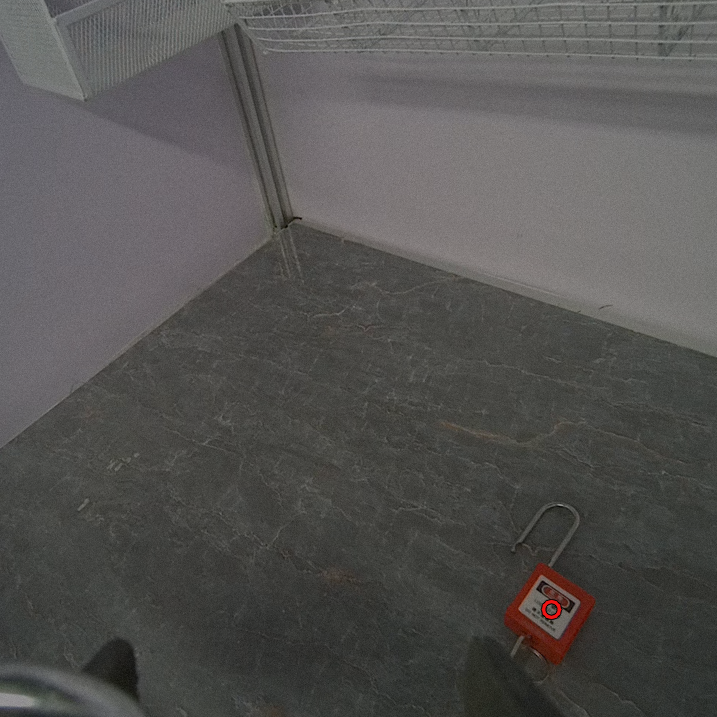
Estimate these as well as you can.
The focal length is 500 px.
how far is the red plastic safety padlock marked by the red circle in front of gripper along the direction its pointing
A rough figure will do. 165 mm
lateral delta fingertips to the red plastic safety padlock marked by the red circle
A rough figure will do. 168 mm to the right
